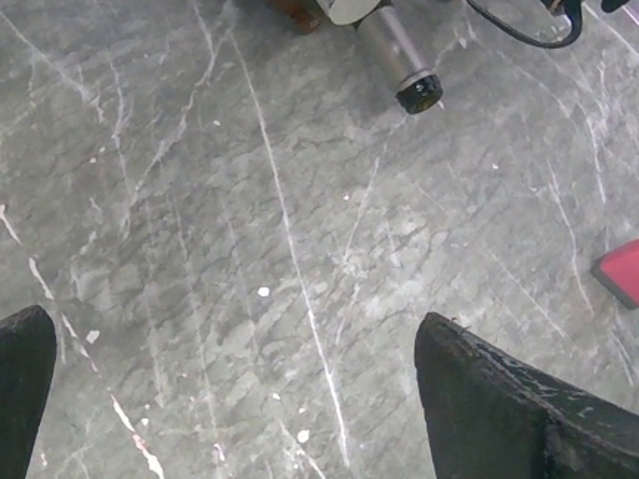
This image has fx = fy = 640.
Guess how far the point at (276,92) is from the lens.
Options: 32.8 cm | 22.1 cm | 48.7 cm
48.7 cm
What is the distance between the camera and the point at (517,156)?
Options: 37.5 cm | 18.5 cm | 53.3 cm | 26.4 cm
53.3 cm
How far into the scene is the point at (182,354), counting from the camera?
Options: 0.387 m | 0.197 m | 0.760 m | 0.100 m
0.387 m
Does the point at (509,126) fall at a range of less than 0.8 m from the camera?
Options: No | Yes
Yes
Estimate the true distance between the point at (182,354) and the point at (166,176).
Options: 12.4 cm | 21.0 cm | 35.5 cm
12.4 cm
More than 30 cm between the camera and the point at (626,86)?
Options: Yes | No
Yes
